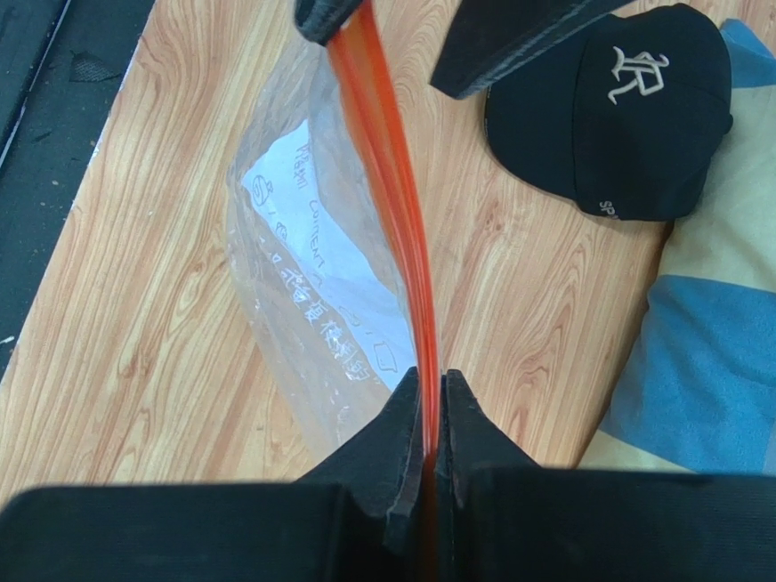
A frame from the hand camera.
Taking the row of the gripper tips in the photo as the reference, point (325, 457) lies below it.
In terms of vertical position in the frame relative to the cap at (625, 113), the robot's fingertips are further down.
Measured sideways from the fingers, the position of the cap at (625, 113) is 5.9 in right.
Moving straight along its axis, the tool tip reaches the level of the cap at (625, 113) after 12.7 in.
